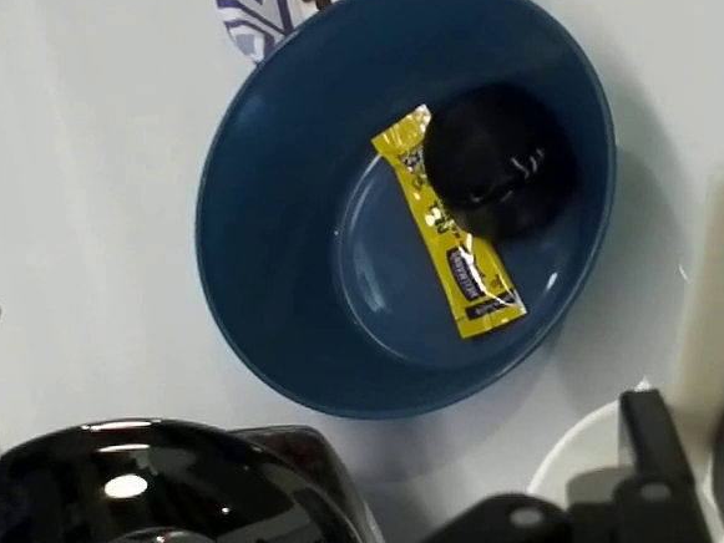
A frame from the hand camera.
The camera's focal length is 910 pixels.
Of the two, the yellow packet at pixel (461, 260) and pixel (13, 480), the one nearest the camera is pixel (13, 480).
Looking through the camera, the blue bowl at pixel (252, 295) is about 40.2 cm away.
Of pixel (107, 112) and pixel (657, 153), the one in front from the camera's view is pixel (657, 153).
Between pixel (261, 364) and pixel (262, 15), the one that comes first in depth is pixel (261, 364).
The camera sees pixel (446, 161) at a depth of 36.4 cm.
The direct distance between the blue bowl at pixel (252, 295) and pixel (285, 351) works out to 3.2 cm.
